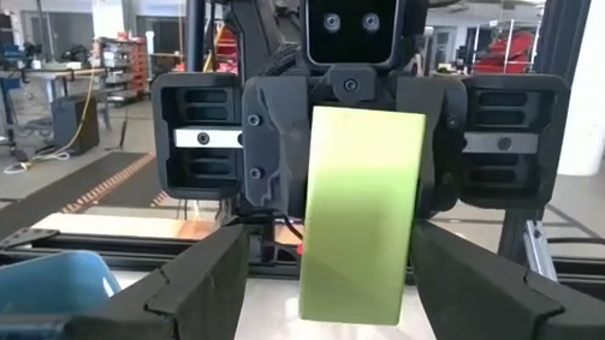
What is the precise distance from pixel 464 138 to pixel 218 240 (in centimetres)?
13.2

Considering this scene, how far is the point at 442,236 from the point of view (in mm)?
94

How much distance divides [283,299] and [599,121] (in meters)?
4.194

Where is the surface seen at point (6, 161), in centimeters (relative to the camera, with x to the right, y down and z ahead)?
(-282.4, -8.0, 362.7)

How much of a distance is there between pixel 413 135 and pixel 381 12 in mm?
98

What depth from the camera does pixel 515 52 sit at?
429.0 cm

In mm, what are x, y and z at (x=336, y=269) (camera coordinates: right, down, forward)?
(10, 29, 115)

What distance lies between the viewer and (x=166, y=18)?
15.630ft

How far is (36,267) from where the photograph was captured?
41.5 centimetres

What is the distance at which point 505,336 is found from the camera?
0.219 feet

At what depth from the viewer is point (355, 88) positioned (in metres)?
0.188

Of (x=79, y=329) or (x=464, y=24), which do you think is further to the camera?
(x=464, y=24)

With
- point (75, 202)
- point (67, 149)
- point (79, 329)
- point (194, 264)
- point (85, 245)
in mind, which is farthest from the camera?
point (67, 149)

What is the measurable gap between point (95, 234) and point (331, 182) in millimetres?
631

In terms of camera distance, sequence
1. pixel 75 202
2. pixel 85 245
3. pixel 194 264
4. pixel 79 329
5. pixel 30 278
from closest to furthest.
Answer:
pixel 79 329, pixel 194 264, pixel 30 278, pixel 85 245, pixel 75 202

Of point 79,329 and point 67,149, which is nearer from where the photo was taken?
point 79,329

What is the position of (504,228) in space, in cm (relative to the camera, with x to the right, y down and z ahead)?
(27.8, 8.1, 53.8)

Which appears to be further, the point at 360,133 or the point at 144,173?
the point at 144,173

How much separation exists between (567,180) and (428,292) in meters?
4.144

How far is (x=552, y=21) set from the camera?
17.72 inches

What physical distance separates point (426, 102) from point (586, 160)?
173.13 inches

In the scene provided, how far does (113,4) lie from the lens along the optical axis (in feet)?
15.313

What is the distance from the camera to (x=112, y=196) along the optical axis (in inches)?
116.95
